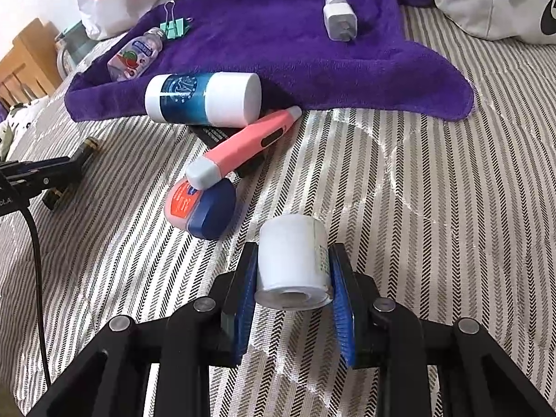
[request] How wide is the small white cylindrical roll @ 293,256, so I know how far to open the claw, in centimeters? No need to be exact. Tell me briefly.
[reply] The small white cylindrical roll @ 293,256 is approximately 3 cm in width.
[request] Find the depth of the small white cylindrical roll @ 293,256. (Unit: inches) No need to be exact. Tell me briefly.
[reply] The small white cylindrical roll @ 293,256 lies at roughly 4 in from the camera.
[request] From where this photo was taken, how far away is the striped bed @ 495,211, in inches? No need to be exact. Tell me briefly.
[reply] Relative to the camera, the striped bed @ 495,211 sits at a depth of 5 in.
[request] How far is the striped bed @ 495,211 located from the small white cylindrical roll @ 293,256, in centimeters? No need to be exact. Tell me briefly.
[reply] The distance from the striped bed @ 495,211 to the small white cylindrical roll @ 293,256 is 12 cm.
